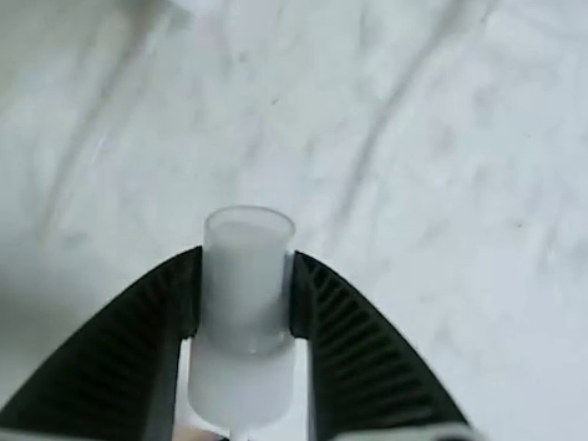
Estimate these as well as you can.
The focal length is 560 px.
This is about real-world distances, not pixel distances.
Question: How long would a straight line from the spot at <486, 236> to the spot at <0, 116> be? Tell me briefly.
Answer: roughly 194 mm

Question: Find the distance between the spot at <449, 330> and the spot at <269, 299>. Tell me briefly.
Answer: Close to 140 mm.

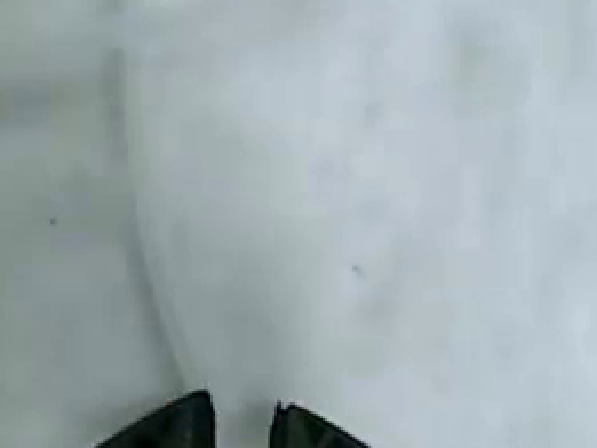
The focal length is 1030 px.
Question: How long would a straight line from the spot at <419, 209> to the spot at <277, 8> be? Tell me briefly.
Answer: roughly 29 mm

Question: Find the distance between the spot at <572, 270> and the spot at <12, 248>. Tell me briefly.
Answer: Close to 69 mm.

